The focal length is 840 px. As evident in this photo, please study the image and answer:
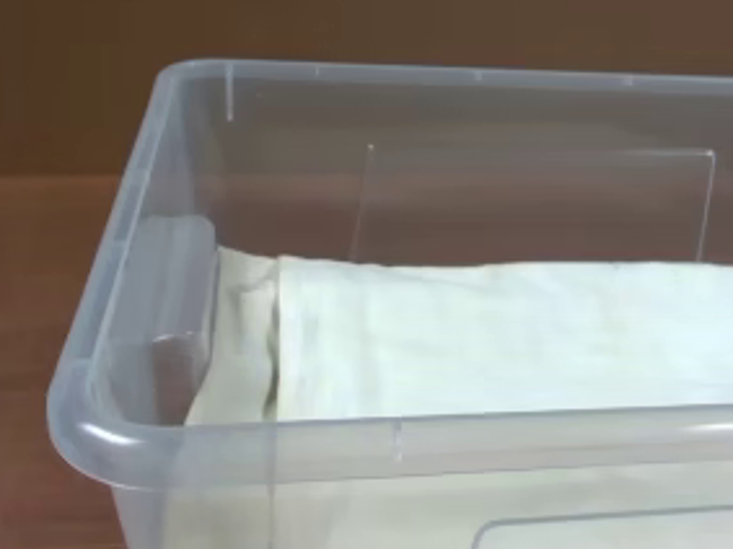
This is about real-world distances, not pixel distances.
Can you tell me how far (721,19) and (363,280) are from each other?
1.338 feet

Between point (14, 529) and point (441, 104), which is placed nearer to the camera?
point (14, 529)

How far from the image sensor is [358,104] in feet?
1.341

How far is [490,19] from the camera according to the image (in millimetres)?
588

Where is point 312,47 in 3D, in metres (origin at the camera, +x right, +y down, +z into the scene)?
(-0.037, -0.157, 0.582)

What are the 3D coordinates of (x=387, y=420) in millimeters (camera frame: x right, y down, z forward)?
(5, 31, 177)

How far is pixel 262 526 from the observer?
0.631ft

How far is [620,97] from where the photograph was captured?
42.3cm

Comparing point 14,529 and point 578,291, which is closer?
point 14,529

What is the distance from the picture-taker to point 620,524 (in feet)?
0.694

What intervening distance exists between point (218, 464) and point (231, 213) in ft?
0.893

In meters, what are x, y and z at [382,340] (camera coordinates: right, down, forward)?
(0.007, 0.026, 0.338)

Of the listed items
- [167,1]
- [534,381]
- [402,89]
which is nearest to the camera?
[534,381]

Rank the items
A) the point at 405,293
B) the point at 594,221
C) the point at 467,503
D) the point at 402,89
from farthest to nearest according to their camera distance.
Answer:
the point at 594,221 > the point at 402,89 > the point at 405,293 > the point at 467,503

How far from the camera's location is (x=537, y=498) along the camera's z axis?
0.657 feet

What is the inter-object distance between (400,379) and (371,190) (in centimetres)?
14.1

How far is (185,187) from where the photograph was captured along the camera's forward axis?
353 mm

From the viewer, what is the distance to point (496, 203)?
44.6 cm

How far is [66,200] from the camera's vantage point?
57.0cm

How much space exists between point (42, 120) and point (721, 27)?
49.5 cm

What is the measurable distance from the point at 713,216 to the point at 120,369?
0.370 m

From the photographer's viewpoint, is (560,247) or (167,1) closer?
(560,247)
